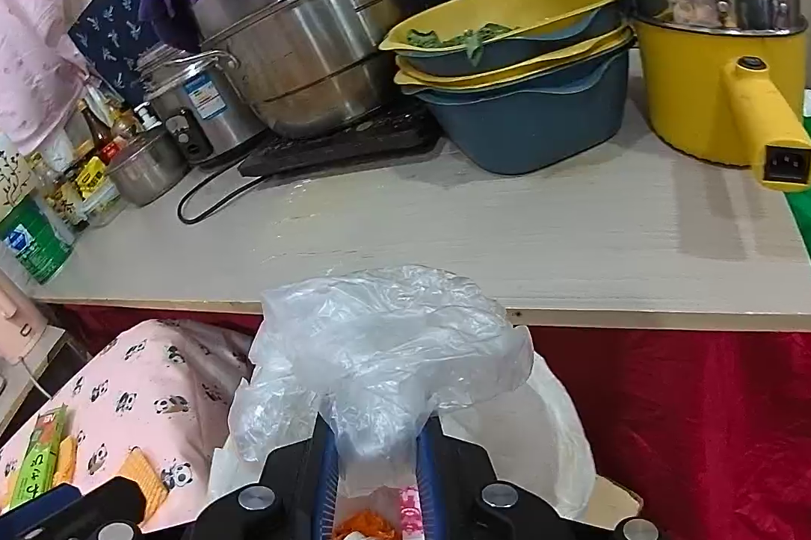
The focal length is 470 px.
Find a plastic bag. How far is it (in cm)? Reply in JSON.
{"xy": [375, 351], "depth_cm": 12.3}
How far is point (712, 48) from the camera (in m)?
0.235
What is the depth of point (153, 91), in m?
0.715
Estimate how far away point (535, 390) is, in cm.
25.7
